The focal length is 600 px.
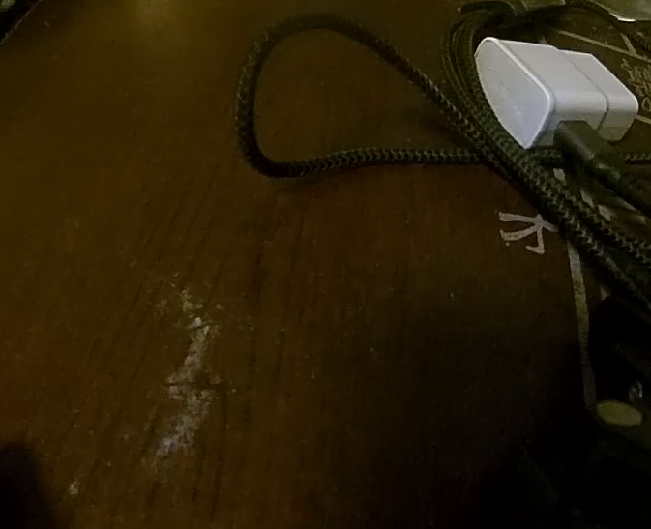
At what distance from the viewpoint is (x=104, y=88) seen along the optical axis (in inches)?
8.44

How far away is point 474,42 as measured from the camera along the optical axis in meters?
0.213

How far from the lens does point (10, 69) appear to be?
22.2cm

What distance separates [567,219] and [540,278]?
0.072ft

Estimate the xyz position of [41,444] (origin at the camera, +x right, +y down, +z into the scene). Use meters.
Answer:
(-0.072, 0.046, 0.133)

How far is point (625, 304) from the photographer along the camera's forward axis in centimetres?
15.9

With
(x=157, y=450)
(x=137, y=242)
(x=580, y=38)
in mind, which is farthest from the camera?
(x=580, y=38)

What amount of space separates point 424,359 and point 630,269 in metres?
0.076

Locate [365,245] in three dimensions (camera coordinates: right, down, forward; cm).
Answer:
(1.2, -0.6, 17.7)

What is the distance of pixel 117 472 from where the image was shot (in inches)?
5.17

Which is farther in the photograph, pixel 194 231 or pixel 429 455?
pixel 194 231

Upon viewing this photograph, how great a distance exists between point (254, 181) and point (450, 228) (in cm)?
6.4

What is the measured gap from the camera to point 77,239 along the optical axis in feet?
0.562

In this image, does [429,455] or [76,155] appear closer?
[429,455]

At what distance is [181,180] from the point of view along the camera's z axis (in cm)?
18.7

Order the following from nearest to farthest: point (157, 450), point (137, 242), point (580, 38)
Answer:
point (157, 450) < point (137, 242) < point (580, 38)

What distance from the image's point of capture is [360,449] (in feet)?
0.462

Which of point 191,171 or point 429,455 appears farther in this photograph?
point 191,171

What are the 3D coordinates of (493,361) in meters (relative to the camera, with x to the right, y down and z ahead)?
(0.047, 0.026, 0.157)

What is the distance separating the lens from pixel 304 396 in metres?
0.148

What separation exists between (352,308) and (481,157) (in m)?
0.077

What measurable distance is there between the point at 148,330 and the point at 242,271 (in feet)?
0.105
